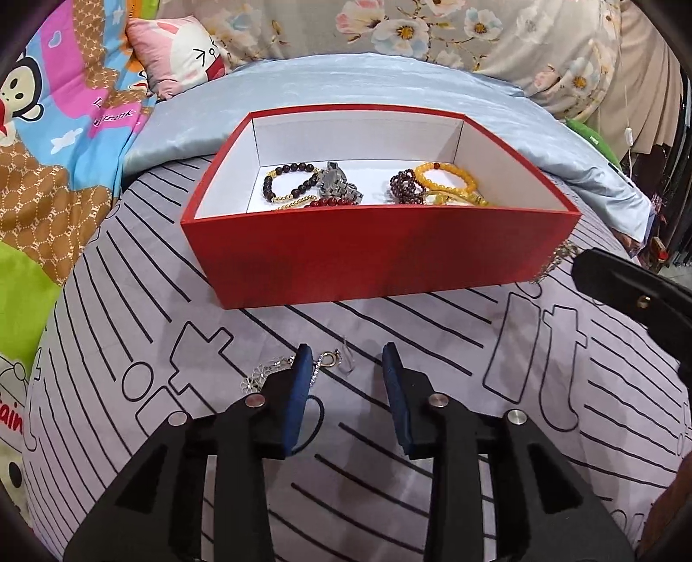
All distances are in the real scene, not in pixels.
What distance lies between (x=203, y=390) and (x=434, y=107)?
1.487 feet

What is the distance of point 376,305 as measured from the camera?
15.1 cm

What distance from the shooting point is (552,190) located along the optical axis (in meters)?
0.141

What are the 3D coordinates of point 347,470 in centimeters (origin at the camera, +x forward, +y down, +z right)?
(9.6, 8.4, 0.0)

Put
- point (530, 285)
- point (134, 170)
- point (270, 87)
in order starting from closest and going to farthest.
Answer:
point (530, 285) < point (134, 170) < point (270, 87)

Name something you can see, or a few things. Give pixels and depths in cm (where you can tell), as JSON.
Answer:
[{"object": "silver flower chain", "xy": [276, 369]}, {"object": "red box", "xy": [381, 255], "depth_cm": 12.6}, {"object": "metal watch", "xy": [339, 183], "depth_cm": 21.1}]

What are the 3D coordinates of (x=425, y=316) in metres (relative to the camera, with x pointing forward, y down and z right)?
(0.147, 0.021, 0.045)

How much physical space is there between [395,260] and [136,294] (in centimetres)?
17.8

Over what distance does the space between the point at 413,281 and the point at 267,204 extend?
0.138m

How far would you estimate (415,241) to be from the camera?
12.1 cm

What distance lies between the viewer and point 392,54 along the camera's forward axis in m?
0.744

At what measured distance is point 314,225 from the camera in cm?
10.7

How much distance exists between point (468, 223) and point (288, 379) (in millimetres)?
103

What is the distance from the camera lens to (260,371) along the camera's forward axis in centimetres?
12.5

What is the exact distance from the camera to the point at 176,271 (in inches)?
6.42

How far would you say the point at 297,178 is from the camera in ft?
0.774

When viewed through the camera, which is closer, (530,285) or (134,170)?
(530,285)

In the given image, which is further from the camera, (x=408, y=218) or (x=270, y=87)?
(x=270, y=87)
